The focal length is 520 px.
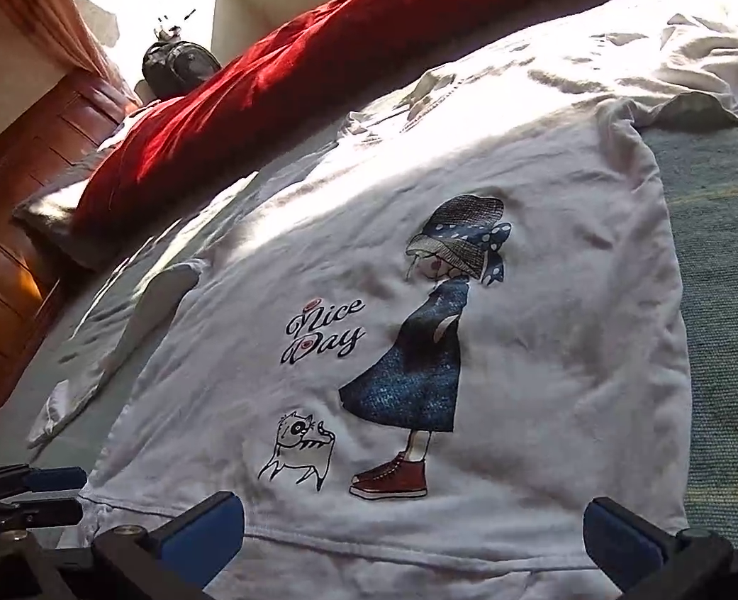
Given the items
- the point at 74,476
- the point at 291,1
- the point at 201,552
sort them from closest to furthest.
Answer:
the point at 201,552 < the point at 74,476 < the point at 291,1

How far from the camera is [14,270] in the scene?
1.336m

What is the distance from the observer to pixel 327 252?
394 mm

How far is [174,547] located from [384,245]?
0.269 m

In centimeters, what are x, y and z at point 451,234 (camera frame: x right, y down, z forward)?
(4.8, -3.9, 30.7)

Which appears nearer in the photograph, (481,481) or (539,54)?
(481,481)

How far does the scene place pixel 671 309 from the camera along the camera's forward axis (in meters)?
0.183

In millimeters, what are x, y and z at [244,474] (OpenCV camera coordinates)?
(-70, 93, 274)

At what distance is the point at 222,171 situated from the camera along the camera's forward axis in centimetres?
98.8

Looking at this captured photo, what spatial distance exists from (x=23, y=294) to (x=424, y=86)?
137.1 cm

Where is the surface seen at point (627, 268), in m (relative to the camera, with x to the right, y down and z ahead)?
(0.111, -0.016, 0.211)

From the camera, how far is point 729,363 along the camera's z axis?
0.160m

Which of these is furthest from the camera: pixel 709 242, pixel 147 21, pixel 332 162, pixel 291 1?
pixel 291 1

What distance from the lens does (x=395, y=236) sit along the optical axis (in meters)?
0.341

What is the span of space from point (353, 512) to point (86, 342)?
77.0 centimetres

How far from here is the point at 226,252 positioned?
55.9 centimetres

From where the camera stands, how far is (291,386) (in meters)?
0.304

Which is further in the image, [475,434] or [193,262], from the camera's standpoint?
[193,262]

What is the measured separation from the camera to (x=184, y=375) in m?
0.424

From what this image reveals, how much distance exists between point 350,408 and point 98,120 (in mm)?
1856

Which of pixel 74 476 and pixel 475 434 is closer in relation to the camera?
pixel 475 434

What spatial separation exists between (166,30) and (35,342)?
5.052 ft

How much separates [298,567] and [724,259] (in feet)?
0.755
